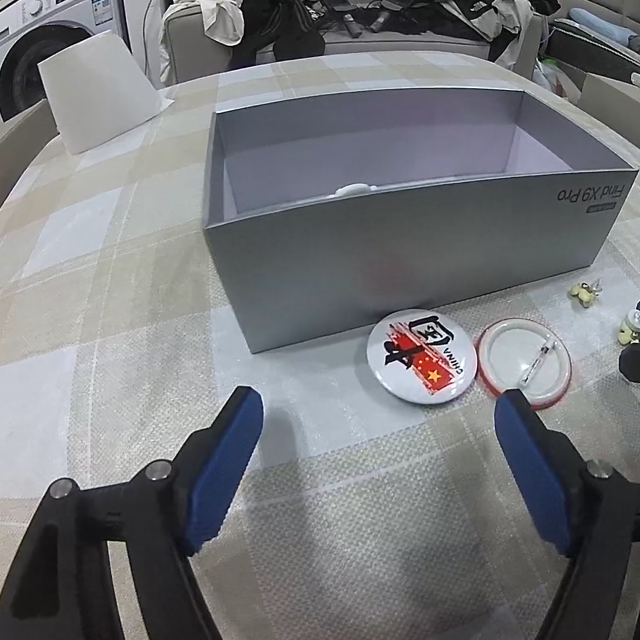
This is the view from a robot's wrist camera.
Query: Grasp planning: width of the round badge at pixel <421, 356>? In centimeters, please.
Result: 4.2 cm.
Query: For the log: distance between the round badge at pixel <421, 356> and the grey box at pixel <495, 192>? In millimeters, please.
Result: 64 mm.
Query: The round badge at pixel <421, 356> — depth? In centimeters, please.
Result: 13.6 cm.
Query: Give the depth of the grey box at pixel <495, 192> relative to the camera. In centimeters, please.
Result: 11.8 cm.
